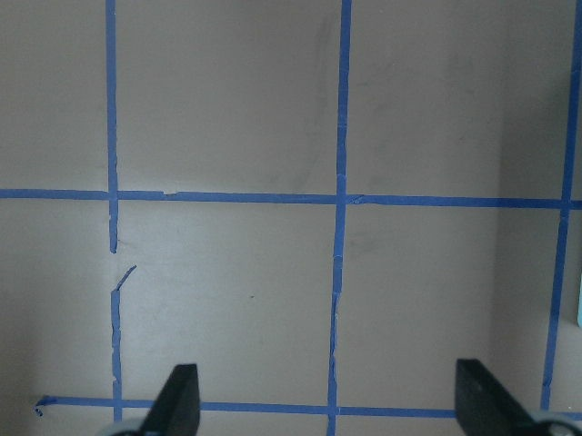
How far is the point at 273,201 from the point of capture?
45.2cm

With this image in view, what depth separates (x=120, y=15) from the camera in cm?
43.3

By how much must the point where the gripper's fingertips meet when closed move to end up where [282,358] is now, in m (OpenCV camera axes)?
(-0.027, 0.101, 0.312)

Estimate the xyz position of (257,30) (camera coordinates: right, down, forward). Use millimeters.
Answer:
(-40, -190, 432)

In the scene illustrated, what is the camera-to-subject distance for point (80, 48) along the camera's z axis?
1.435 feet

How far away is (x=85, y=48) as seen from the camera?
17.22 inches

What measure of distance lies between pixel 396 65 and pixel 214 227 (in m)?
0.257

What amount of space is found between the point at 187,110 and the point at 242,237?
0.481ft

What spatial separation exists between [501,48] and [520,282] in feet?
0.817

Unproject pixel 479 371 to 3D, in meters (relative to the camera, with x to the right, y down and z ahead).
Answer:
(0.058, 0.050, 0.133)

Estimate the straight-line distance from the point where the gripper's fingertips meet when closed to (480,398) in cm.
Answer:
5.6

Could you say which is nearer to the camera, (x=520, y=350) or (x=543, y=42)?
(x=543, y=42)

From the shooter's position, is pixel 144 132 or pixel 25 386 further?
pixel 25 386

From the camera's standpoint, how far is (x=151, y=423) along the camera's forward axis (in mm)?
109

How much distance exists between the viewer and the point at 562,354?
1.528 ft

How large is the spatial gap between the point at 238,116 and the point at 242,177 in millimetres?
64

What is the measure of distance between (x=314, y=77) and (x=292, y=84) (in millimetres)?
24

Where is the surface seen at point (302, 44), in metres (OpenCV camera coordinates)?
(0.006, -0.176, 0.433)

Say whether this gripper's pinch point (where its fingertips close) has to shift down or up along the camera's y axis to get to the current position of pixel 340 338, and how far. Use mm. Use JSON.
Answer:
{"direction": "down", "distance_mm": 77}

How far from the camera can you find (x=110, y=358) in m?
0.475

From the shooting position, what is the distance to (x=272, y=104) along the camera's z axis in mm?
440

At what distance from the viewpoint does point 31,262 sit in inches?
18.29

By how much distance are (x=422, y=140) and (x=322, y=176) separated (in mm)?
112

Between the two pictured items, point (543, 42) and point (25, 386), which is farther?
point (25, 386)

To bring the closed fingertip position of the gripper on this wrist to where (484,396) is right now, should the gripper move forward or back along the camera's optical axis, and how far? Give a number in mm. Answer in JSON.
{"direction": "back", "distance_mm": 37}
